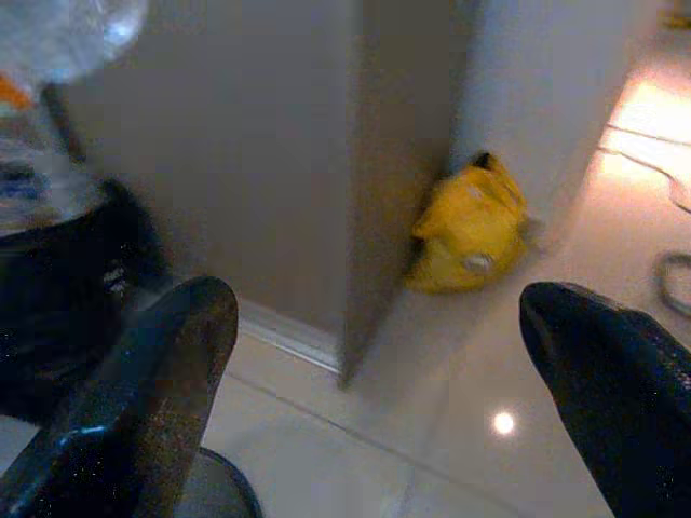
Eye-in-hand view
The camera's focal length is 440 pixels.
Seen from the camera, the point at (17, 206) lies at a depth of 715 millimeters.
The point at (425, 200) lies at roughly 956 millimeters from the camera.
Measured from the camera, the farther of the point at (507, 148) and the point at (95, 302) is the point at (507, 148).
Taking depth into account, the point at (512, 162) and the point at (550, 103) are 148 millimeters apart.
Relative to the camera, the point at (550, 103) sits at a depth of 903 millimeters.
The 3D distance between the point at (358, 367) and the point at (425, 200) comes to 384 millimeters.
Judging by eye, the point at (358, 367) is 875 millimeters from the camera.
The z-distance from the camera to the point at (512, 162) is 1001 millimeters.
